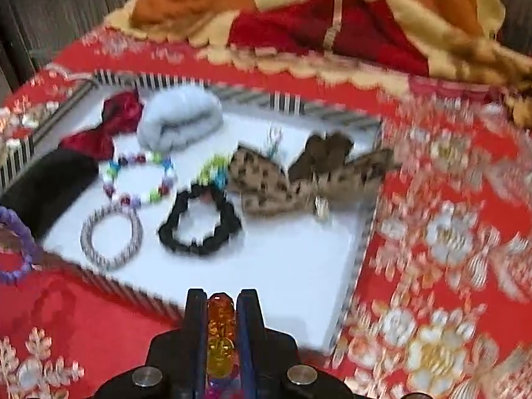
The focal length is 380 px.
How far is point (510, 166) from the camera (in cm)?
31.6
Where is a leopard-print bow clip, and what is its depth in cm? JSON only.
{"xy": [266, 189], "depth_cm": 29.2}
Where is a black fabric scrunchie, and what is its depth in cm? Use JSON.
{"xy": [228, 228], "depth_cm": 28.3}
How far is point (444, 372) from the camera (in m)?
0.207
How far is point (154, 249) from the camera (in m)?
0.298
